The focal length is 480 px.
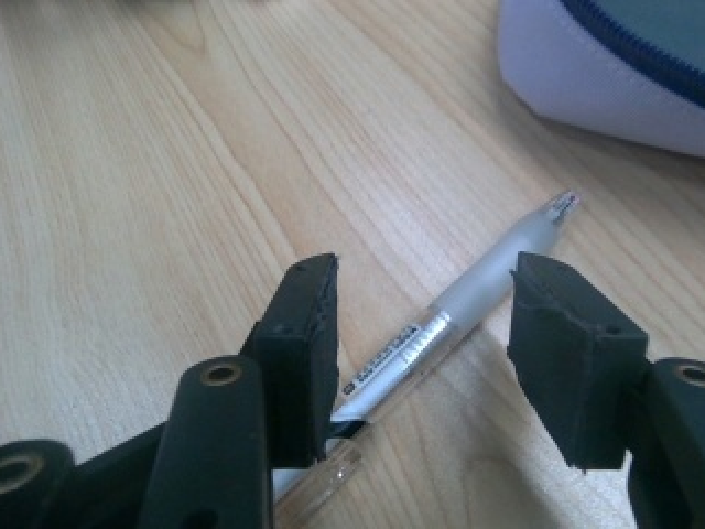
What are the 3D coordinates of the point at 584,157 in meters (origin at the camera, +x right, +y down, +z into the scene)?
(0.071, -0.033, 0.141)

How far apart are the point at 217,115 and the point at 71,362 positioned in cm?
9.1

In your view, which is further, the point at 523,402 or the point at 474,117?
the point at 474,117

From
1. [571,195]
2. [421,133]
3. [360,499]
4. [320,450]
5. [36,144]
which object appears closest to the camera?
[320,450]

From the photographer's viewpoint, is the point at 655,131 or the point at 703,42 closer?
the point at 655,131

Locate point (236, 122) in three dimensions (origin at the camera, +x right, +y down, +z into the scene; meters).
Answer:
(-0.039, -0.049, 0.167)

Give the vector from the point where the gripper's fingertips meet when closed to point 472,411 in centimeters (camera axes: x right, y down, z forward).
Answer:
(1.2, 2.7, 0.1)

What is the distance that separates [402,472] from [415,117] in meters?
0.11

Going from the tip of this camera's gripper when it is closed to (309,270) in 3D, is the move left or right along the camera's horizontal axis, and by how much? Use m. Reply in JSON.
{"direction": "left", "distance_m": 0.025}

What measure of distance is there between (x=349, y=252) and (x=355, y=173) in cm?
2.8

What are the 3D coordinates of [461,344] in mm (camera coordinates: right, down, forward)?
(28, 21, 120)

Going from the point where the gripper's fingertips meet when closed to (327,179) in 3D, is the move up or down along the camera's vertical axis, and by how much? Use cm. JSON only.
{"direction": "up", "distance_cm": 3.5}

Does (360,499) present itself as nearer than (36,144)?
Yes

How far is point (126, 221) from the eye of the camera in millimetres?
153

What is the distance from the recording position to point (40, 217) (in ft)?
0.52

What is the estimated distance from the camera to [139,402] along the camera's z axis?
0.13 m

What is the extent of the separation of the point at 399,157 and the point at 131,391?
0.10 metres

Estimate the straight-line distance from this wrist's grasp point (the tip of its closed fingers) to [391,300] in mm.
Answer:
18

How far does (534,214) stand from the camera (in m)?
0.13

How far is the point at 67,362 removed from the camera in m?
0.13

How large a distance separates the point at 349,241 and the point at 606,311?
0.08m

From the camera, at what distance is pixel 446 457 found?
0.11 m

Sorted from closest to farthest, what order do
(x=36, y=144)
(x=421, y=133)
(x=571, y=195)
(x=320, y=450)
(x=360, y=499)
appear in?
(x=320, y=450), (x=360, y=499), (x=571, y=195), (x=421, y=133), (x=36, y=144)

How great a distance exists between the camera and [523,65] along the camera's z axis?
0.14 metres

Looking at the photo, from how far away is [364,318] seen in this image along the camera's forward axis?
0.418ft

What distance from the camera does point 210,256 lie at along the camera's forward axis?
0.469 ft

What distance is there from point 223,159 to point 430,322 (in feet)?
0.29
